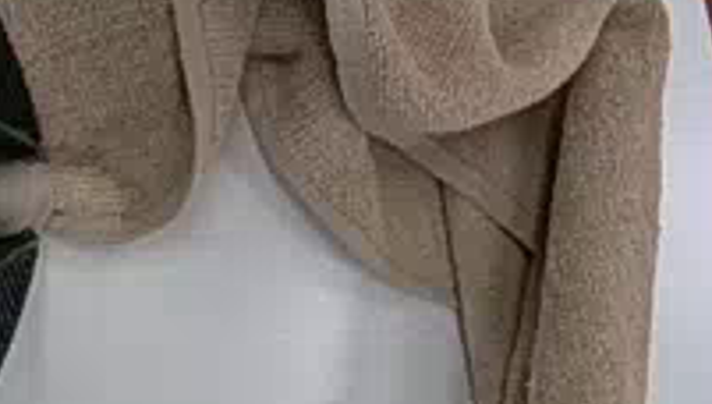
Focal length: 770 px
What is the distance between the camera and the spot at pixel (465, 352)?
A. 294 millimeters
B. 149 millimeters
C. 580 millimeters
A. 294 millimeters
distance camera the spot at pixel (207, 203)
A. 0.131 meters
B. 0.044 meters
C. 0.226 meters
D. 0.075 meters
C. 0.226 meters
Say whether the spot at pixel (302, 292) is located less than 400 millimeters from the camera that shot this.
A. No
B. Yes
B. Yes
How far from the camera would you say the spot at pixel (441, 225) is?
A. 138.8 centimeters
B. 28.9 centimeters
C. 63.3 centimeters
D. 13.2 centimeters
B. 28.9 centimeters
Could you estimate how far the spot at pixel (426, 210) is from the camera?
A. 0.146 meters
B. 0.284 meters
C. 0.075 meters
B. 0.284 meters
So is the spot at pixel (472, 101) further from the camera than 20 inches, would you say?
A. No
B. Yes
A. No
